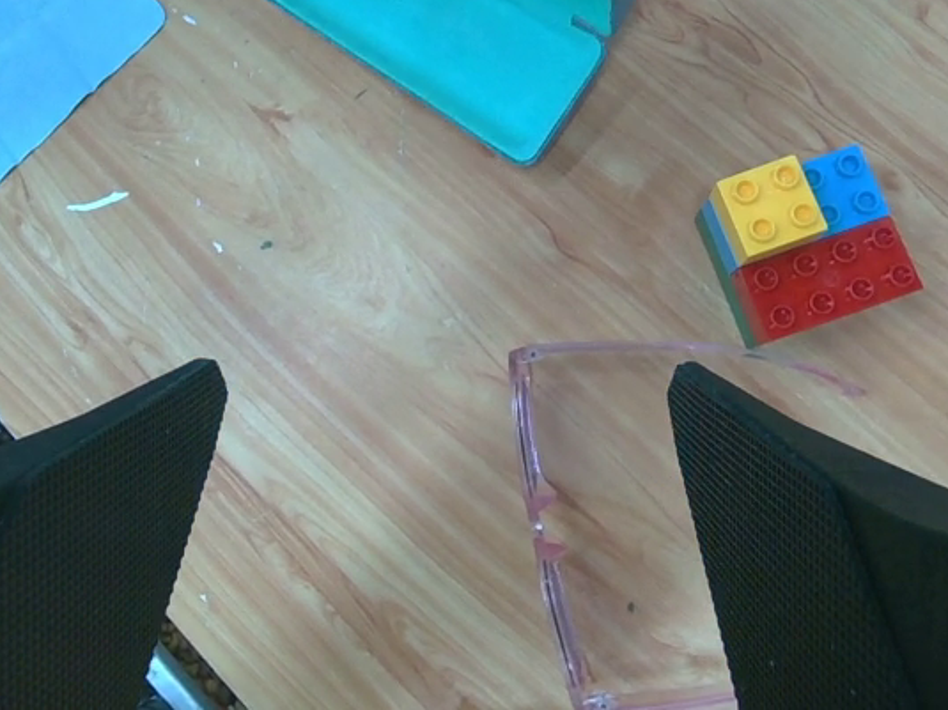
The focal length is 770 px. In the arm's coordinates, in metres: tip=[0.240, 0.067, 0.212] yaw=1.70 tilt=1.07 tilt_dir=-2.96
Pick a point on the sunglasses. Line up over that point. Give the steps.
Sunglasses: at (541, 519)
Going straight down, the gripper lands at: (505, 411)
Gap right in the picture ≈ 0.015 m
Gap up in the picture ≈ -0.044 m
Picture right, in the arm's axes = (cos(yaw), sin(yaw)) = (cos(1.70), sin(1.70)) = (-0.129, 0.992)
Picture up, in the arm's axes = (-sin(yaw), cos(yaw)) = (-0.992, -0.129)
Move = gap right × picture right + gap up × picture up = 0.015 × (-0.129, 0.992) + (-0.044) × (-0.992, -0.129) = (0.042, 0.021) m
Goal = tip + move = (0.240, 0.067) + (0.042, 0.021) = (0.282, 0.088) m
Distance to move = √(0.042² + 0.021²) = 0.047 m
Already lined up (within 0.02 m)? 0.047 ≥ 0.02, so no
